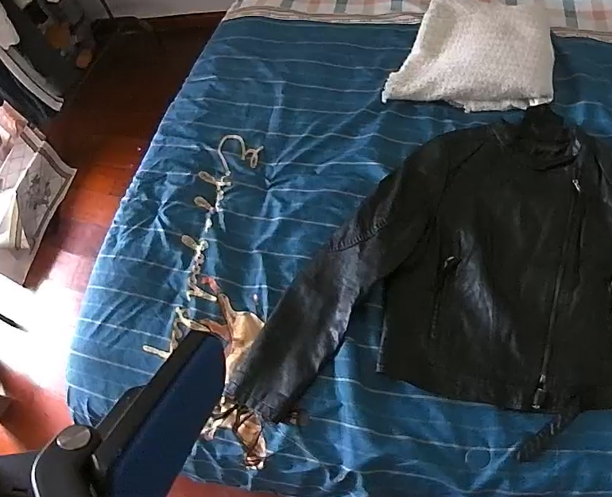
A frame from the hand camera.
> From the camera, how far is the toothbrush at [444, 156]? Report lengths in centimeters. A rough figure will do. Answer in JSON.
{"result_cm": null}
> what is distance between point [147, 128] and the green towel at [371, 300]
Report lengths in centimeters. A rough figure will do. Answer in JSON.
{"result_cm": null}
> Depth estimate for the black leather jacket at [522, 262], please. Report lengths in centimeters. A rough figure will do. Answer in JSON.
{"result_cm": 89}
